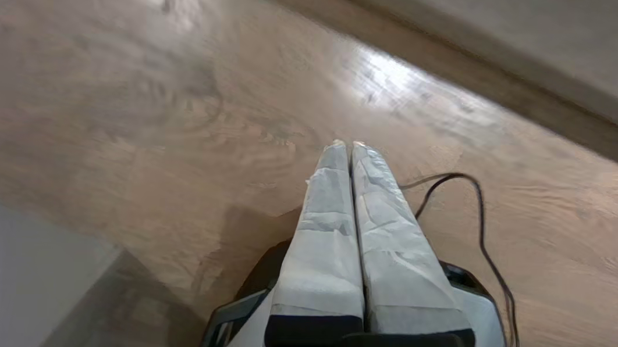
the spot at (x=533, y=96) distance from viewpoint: 0.741m
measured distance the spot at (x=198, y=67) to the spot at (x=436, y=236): 0.611m
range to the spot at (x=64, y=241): 0.813m
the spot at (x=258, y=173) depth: 0.782m
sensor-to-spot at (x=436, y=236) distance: 0.837m
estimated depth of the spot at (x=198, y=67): 0.710m
